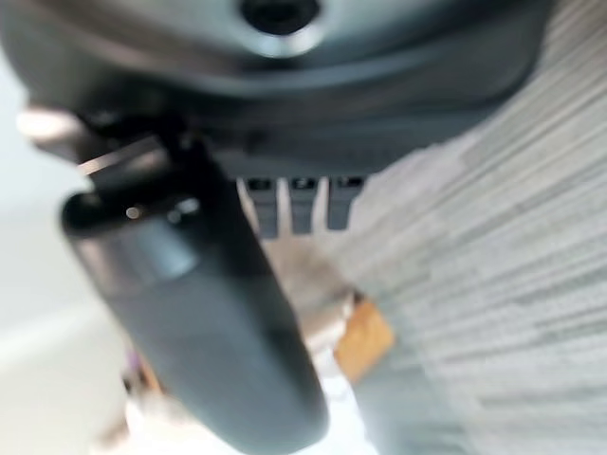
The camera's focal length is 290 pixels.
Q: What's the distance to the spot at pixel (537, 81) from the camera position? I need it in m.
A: approximately 0.519 m
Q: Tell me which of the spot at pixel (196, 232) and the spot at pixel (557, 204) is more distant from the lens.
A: the spot at pixel (557, 204)
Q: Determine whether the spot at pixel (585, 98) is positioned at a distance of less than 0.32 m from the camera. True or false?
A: false
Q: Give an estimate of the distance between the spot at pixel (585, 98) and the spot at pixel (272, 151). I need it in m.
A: approximately 0.687 m
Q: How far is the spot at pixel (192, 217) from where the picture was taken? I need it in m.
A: approximately 0.061 m
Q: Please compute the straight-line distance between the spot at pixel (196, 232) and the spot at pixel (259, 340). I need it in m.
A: approximately 0.033 m
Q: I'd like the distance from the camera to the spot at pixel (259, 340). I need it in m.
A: approximately 0.075 m
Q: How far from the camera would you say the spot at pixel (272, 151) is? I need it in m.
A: approximately 0.063 m
